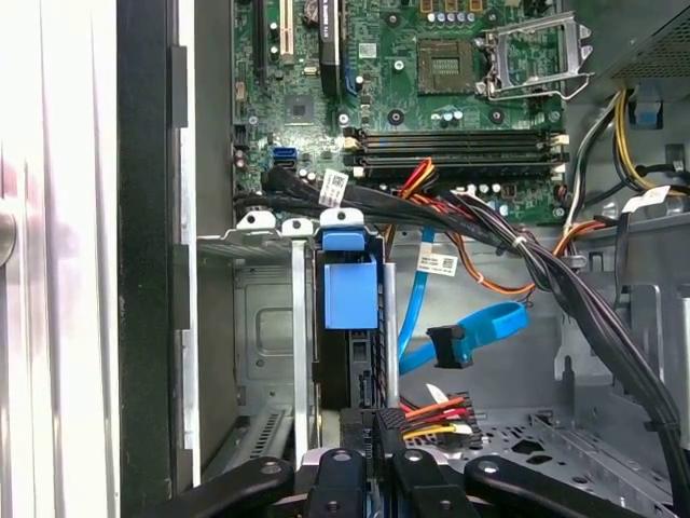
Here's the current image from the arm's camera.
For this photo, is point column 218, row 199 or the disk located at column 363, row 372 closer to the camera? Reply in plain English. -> The disk located at column 363, row 372 is closer to the camera.
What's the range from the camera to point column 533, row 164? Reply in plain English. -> Roughly 28.5 cm.
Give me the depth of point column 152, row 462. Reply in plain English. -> I'd estimate 15.3 cm.
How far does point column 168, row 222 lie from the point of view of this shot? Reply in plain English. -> That's 15.7 cm.
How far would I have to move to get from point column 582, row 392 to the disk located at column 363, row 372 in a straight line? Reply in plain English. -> 21.5 cm or so.
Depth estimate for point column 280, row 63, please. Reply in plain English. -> Roughly 31.7 cm.
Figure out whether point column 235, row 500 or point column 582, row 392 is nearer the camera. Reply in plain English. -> It looks like point column 235, row 500 is nearer.
